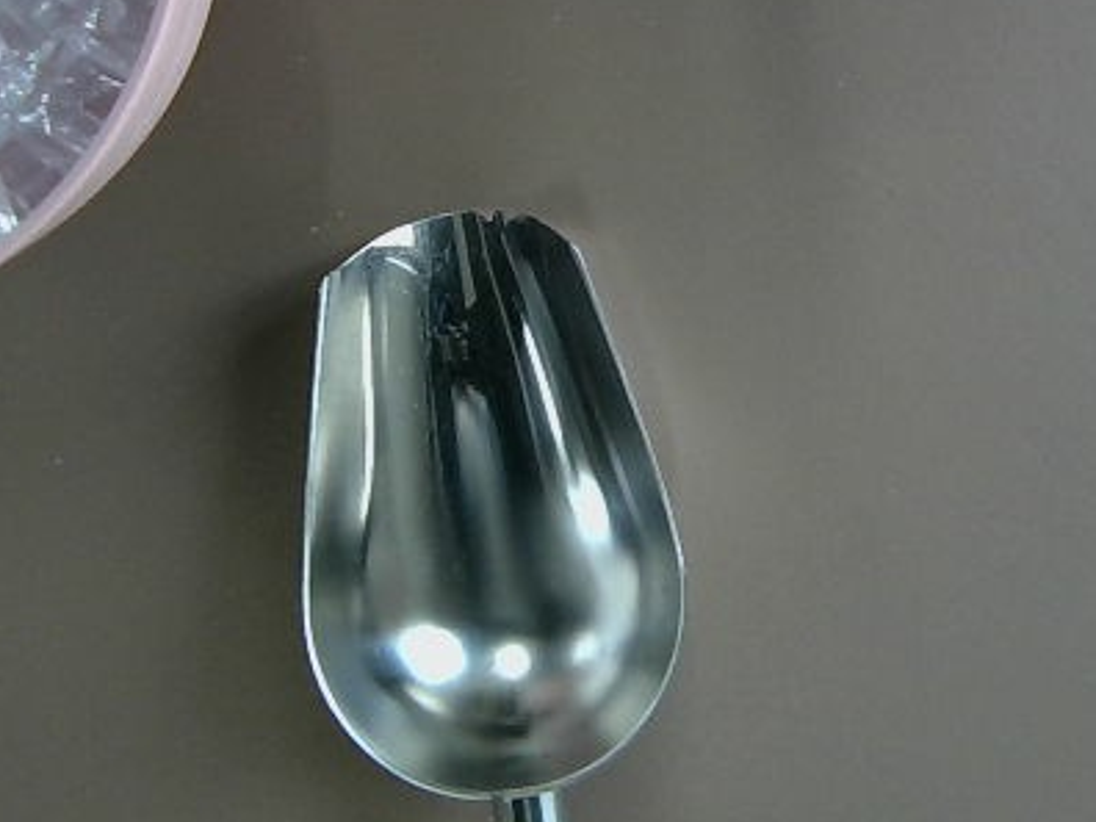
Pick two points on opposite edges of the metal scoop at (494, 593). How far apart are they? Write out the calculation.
Real size ≈ 15.3 cm
Edges: (494, 214), (494, 801)
Apparent size = 801 - 214 = 587 px
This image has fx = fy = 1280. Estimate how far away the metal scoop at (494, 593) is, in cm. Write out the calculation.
Distance = focal length * real size / apparent size = 1280 * 15.3 / 587 = 33.4 cm
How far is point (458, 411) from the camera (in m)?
0.343
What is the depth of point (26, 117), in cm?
29.6
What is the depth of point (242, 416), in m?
0.367
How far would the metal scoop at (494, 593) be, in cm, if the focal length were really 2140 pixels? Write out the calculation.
Distance = focal length * real size / apparent size = 2140 * 15.3 / 587 = 55.8 cm
